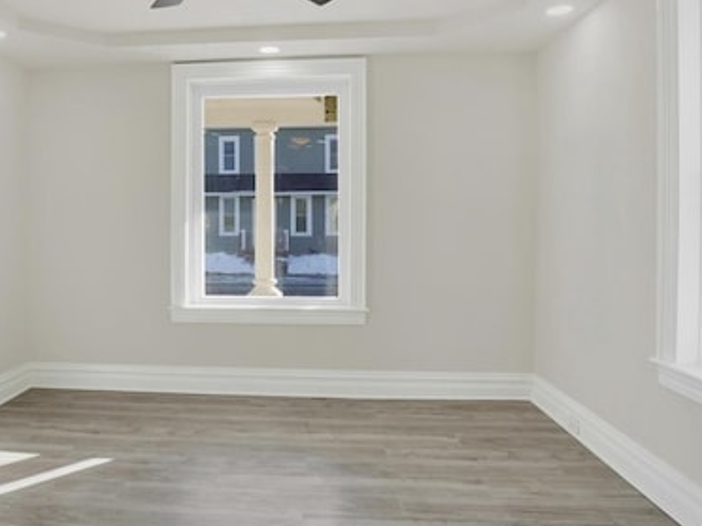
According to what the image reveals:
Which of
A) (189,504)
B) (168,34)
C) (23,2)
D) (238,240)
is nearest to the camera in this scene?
(189,504)

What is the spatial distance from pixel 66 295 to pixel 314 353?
1884 mm

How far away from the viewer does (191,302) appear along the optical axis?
4250 mm

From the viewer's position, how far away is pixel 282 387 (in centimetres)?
423

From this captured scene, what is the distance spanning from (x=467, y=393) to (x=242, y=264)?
1.84m

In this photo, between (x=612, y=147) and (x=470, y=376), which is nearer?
(x=612, y=147)

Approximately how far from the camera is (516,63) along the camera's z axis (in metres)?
4.14

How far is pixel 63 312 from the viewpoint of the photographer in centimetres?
418

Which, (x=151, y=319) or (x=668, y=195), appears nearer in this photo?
(x=668, y=195)

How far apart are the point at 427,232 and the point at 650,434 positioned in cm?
181

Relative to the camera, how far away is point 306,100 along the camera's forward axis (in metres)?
4.26

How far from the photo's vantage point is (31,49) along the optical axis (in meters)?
3.60

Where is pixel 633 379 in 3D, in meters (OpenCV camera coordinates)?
(1.34, 0.55, 3.07)

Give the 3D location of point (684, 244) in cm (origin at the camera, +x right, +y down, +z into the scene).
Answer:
(137, -9, 264)

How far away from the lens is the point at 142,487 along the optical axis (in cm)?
272

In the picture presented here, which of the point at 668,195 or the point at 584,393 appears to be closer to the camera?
the point at 668,195

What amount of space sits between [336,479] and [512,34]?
282 centimetres

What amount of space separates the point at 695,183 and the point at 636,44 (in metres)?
0.78

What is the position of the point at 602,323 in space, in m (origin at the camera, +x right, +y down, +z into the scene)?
(1.32, 0.31, 3.36)

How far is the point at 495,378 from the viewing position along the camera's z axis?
14.1 ft

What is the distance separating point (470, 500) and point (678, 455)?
88 cm

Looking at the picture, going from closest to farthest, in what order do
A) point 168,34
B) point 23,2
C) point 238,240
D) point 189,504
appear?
point 189,504
point 23,2
point 168,34
point 238,240

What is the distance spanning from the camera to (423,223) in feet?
13.8
